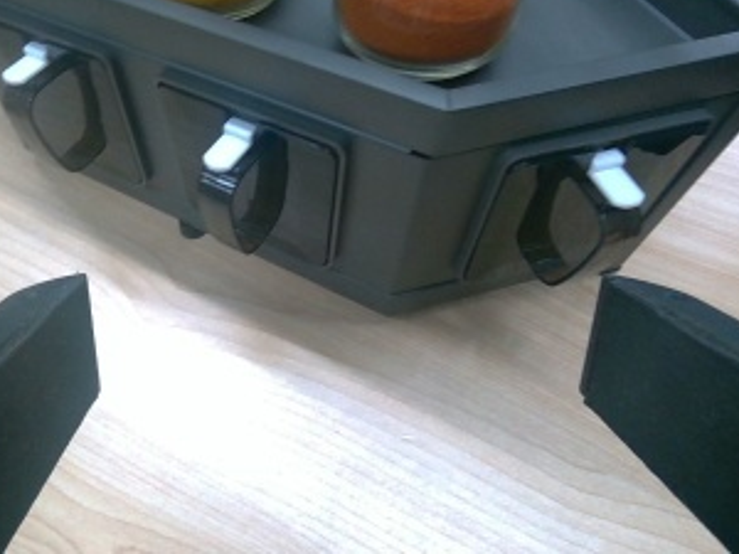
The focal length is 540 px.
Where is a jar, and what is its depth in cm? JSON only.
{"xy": [424, 13], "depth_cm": 16.3}
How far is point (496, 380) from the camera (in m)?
0.25
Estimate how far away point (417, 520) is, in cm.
21.5
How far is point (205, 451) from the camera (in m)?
0.23
